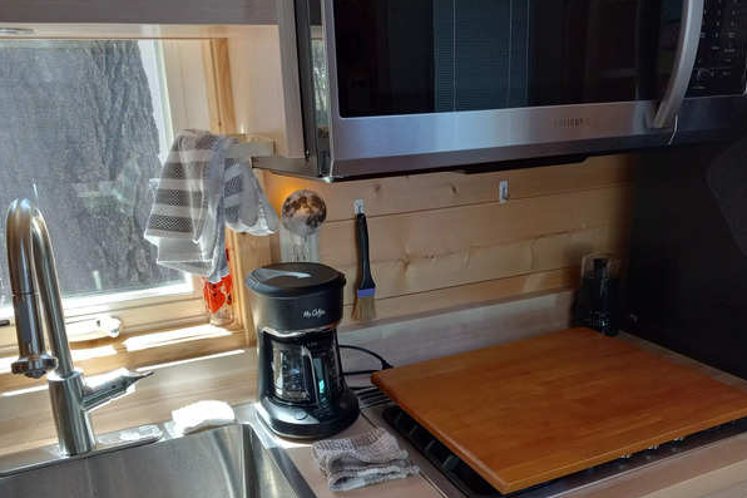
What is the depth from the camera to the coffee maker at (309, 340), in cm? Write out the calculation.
Opposite edges: (295, 261), (311, 440)
Real size parallel to the image plane ≈ 28.0 cm
Apparent size = √((311 − 295)² + (440 − 261)²) = 180 px
Focal length ≈ 670 px
Depth = focal length × real size / apparent size = 670 × 28.0 / 180 = 104.2 cm
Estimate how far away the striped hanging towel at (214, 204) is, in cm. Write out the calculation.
Opposite edges: (211, 132), (211, 281)
Real size parallel to the image plane ≈ 23.3 cm
Apparent size = 281 − 132 = 149 px
Depth = focal length × real size / apparent size = 670 × 23.3 / 149 = 104.8 cm
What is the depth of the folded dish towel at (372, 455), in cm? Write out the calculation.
Opposite edges: (320, 470), (406, 449)
Real size parallel to the image plane ≈ 12.5 cm
Apparent size = √((406 − 320)² + (470 − 449)²) = 89 px
Depth = focal length × real size / apparent size = 670 × 12.5 / 89 = 94.1 cm
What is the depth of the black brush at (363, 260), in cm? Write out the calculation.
Opposite edges: (363, 201), (363, 322)
Real size parallel to the image plane ≈ 22.8 cm
Apparent size = 322 − 201 = 121 px
Depth = focal length × real size / apparent size = 670 × 22.8 / 121 = 126.2 cm
